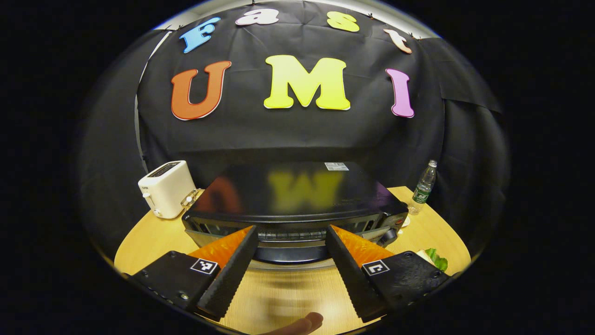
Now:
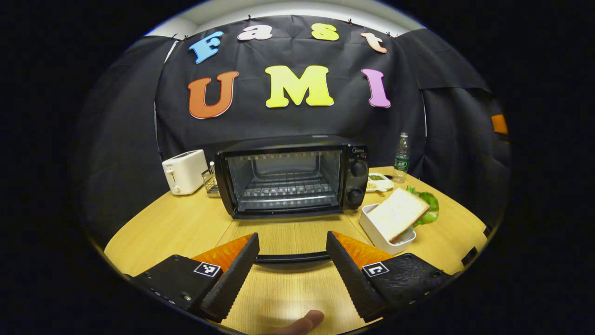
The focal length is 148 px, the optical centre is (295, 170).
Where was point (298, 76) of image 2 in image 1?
[308, 69]
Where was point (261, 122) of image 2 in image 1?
[257, 127]
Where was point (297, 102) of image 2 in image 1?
[305, 103]
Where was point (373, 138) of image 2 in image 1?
[390, 153]
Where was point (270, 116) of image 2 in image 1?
[269, 120]
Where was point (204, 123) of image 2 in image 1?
[188, 125]
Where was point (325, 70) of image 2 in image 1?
[342, 64]
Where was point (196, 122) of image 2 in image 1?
[179, 124]
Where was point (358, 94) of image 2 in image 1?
[379, 99]
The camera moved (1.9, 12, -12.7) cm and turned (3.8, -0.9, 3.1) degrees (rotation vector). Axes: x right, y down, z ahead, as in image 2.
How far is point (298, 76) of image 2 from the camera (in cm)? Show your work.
In image 1: (308, 69)
Lens distortion: too large to triangulate
Depth by eye ≈ 59.8 cm
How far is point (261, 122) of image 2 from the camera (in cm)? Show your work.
In image 1: (257, 127)
Lens distortion: too large to triangulate
Depth by eye ≈ 64.6 cm
